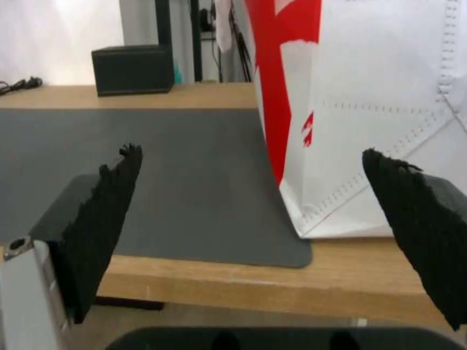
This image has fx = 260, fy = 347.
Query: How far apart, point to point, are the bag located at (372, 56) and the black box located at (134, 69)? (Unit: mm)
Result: approx. 663 mm
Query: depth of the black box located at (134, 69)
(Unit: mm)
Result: approx. 744 mm
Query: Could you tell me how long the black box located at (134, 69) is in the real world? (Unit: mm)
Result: approx. 221 mm
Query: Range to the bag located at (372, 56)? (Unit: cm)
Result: approx. 22.5 cm
